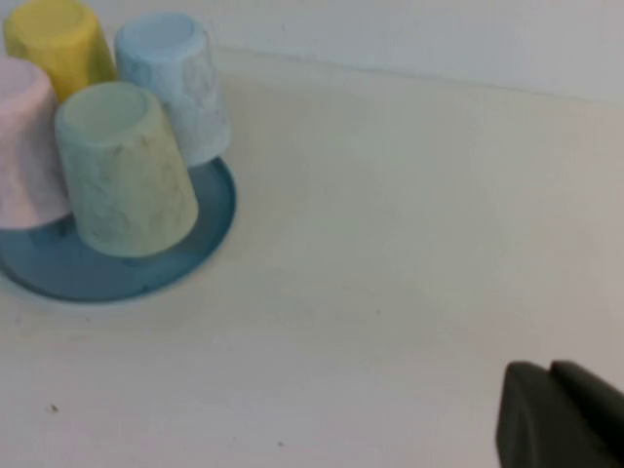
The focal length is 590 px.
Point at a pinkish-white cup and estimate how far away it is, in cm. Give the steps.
Position in the image: (33, 194)
Edge pixels: (35, 65), (35, 226)
Apparent span = 226 - 65 = 161 px
True span: about 9.9 cm
Distance from the camera = focal length * true span / apparent span = 590 * 9.9 / 161 = 36.3 cm
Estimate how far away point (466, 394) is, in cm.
38.4
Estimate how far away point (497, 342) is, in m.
0.408
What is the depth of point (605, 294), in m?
0.439
